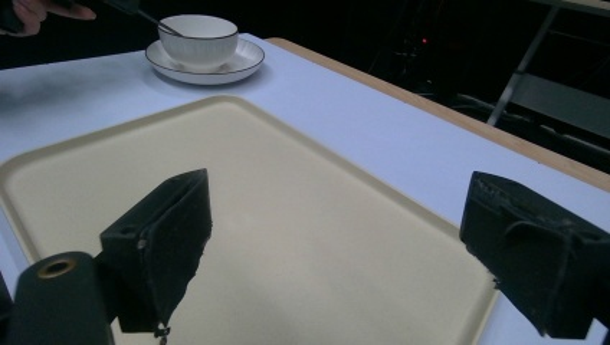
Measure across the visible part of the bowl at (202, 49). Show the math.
Actual size ≈ 10.3 cm
Edges: (161, 42), (236, 42)
Apparent size = 236 − 161 = 75 px
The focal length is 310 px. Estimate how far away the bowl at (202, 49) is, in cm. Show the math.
Distance from the camera = focal length × actual size ÷ apparent size = 310 × 10.3 ÷ 75 = 42.6 cm
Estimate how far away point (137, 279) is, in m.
0.06
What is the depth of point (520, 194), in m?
0.08
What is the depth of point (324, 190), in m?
0.31
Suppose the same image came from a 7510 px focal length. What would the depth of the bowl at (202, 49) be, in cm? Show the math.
Distance from the camera = focal length × actual size ÷ apparent size = 7510 × 10.3 ÷ 75 = 1031.4 cm
